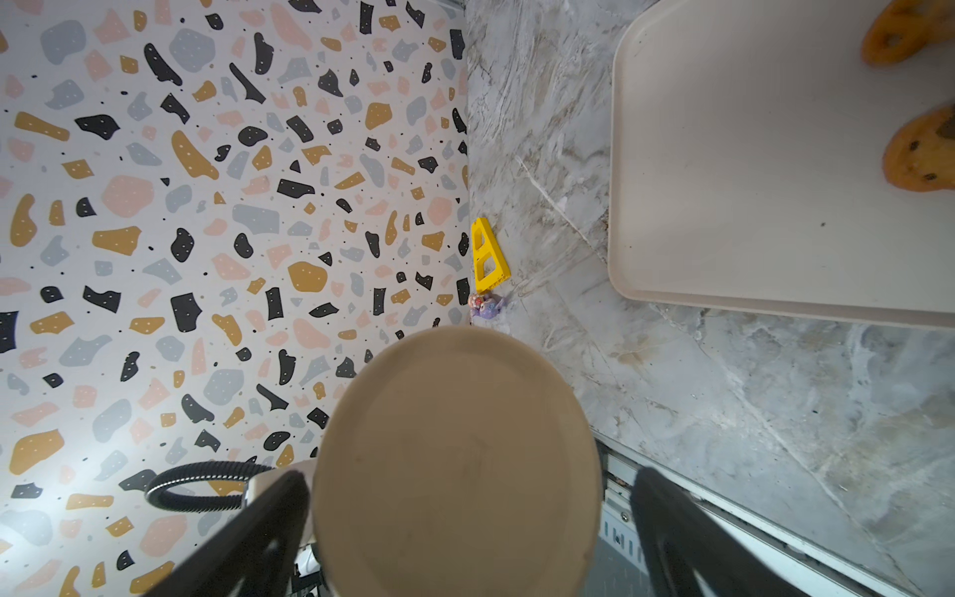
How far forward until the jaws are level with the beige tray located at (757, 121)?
Roughly 237 mm
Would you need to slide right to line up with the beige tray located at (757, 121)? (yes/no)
Yes
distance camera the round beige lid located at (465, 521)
Roughly 88 mm
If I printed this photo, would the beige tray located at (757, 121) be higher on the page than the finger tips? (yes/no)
Yes
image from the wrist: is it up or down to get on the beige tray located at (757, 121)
Up
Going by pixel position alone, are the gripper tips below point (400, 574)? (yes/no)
No
